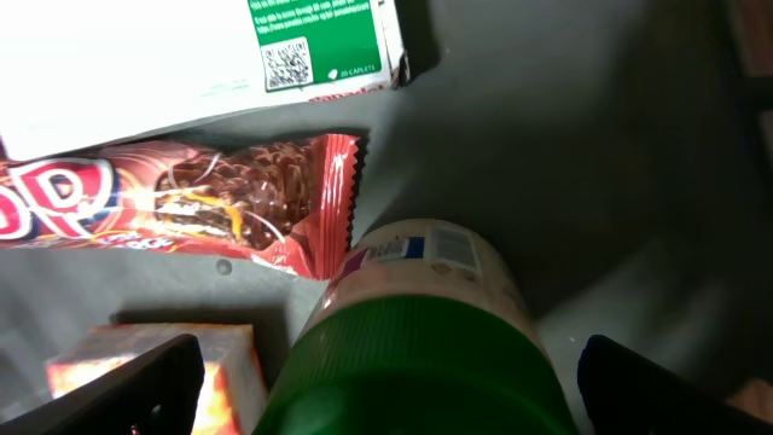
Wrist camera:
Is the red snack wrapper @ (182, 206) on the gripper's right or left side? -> left
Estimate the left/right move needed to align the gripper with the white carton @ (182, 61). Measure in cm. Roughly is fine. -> left: 6 centimeters
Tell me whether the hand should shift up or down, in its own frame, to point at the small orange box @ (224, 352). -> down
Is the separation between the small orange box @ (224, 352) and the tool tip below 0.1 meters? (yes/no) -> yes
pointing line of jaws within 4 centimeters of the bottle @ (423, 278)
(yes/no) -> yes
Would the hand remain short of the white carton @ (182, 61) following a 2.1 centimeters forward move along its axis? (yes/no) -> yes
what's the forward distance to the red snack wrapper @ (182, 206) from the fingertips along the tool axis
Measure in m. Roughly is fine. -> 0.04 meters
